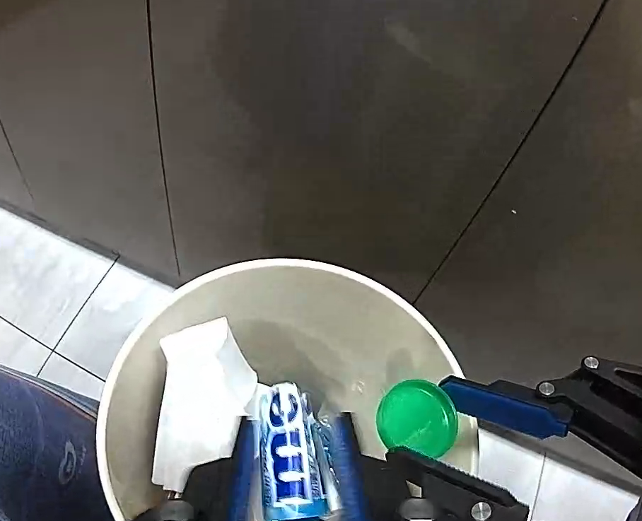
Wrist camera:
Is it pixel column 444, row 247 or pixel column 332, row 121 that's closer to the camera?
Answer:
pixel column 332, row 121
Is it pixel column 440, row 416 or pixel column 380, row 246 that's closer to the camera?
Answer:
pixel column 440, row 416
Is it pixel column 553, row 11 or pixel column 46, row 507 that's closer to the camera?
Answer:
pixel column 46, row 507
Is pixel column 483, row 437 less than 1m away from where the picture was taken?
Answer:
yep
How far is pixel column 332, row 121 away from pixel column 380, row 246?
Answer:
about 0.153m
distance from pixel column 46, row 507 to pixel column 553, row 11?
Answer:
about 0.425m
Report the point-to-point distance between pixel column 483, row 437 and pixel column 440, row 416.
Answer:
about 0.632m
